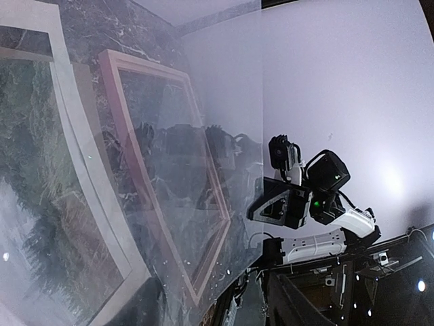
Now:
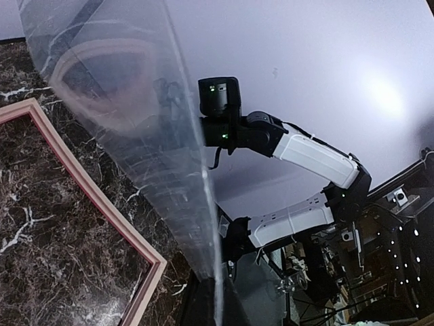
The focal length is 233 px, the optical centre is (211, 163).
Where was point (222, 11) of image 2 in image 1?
[312, 77]
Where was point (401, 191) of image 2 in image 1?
[384, 254]
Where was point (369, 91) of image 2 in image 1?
[387, 172]
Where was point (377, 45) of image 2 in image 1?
[403, 141]
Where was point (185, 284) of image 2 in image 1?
[224, 275]
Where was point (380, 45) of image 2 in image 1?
[405, 142]
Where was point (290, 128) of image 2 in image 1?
moved
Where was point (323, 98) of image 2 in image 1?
[354, 167]
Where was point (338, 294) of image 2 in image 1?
out of view
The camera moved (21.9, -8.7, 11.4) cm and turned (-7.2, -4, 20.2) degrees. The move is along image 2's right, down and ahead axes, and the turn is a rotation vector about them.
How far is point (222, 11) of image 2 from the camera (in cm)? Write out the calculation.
Same point in image 1: (312, 77)
Lens distortion: too large to triangulate
Estimated depth: about 50.9 cm
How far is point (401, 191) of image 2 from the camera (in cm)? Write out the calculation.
Same point in image 1: (384, 254)
Lens distortion: too large to triangulate
Estimated depth: about 61.3 cm
